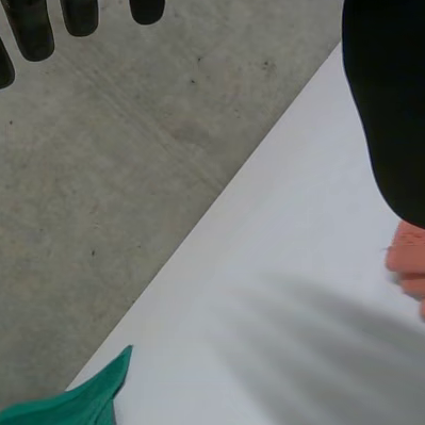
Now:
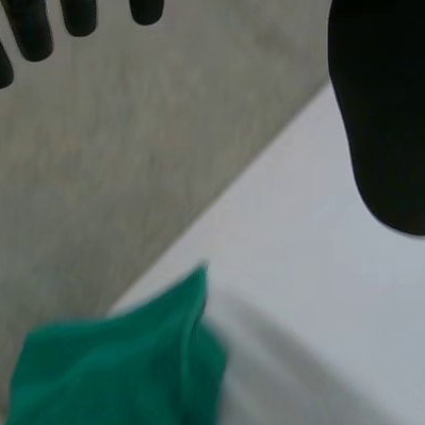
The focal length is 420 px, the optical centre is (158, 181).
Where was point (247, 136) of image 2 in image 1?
[176, 219]
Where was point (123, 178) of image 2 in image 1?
[68, 271]
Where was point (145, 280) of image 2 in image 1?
[96, 357]
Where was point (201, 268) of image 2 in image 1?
[127, 351]
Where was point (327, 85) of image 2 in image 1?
[244, 164]
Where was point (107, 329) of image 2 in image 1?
[57, 408]
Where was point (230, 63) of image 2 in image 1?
[152, 159]
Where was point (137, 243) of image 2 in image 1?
[88, 324]
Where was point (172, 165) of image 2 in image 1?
[110, 254]
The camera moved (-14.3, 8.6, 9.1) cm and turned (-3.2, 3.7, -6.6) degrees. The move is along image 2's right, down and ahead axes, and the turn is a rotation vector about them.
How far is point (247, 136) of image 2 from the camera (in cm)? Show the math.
Match in image 1: (176, 219)
Lens distortion: small
Without the rotation = (176, 219) rotated by (3.2, -3.7, 6.6) degrees = (146, 196)
Disparity in x = 146 - 247 = -101 px
Pixels from centre = 146 - 158 = -12 px
Depth = (focal length × move right - pixels from centre × move ahead) / disparity = (420 × (-14.3) - (-12) × 9.1) / (-101) = (-6006 - (-109.2)) / (-101) = -5896.8 / (-101) = 58.4 cm
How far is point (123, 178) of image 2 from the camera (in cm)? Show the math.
Match in image 1: (68, 271)
Lens distortion: small
Without the rotation = (68, 271) rotated by (3.2, -3.7, 6.6) degrees = (32, 236)
Disparity in x = 32 - 123 = -91 px
Pixels from centre = 32 - 158 = -126 px
Depth = (focal length × move right - pixels from centre × move ahead) / disparity = (420 × (-14.3) - (-126) × 9.1) / (-91) = (-6006 - (-1146.6)) / (-91) = -4859.4 / (-91) = 53.4 cm
